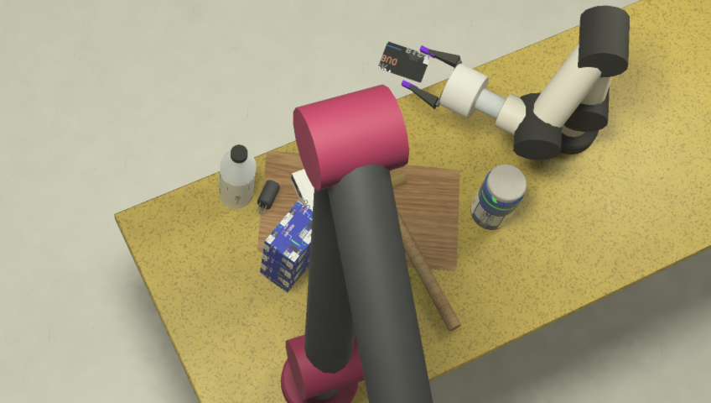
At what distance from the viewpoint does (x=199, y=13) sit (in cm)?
322.2

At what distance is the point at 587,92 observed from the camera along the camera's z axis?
2215 millimetres

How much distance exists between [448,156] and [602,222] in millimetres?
319

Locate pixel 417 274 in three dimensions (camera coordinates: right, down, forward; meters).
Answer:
(0.116, 0.136, 2.350)

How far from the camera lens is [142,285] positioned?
2942 mm

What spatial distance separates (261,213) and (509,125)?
0.482m

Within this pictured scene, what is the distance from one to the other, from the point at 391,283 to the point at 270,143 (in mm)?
1631

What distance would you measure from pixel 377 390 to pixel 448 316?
2.530ft

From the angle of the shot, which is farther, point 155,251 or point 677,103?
point 677,103

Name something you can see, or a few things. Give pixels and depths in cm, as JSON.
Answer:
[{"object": "jar", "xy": [498, 196], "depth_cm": 226.3}, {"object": "box", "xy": [288, 248], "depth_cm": 215.5}]

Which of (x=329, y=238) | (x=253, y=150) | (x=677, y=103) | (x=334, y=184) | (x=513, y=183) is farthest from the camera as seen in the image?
(x=253, y=150)

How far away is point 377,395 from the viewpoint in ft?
5.066

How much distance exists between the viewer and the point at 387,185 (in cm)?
152.1

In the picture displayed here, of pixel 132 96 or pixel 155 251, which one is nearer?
pixel 155 251

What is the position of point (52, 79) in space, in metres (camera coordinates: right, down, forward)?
(-0.742, -0.299, 3.107)

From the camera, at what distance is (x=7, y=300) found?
2891 mm

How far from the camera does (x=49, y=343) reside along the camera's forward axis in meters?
2.866

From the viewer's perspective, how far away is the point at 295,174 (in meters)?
2.355
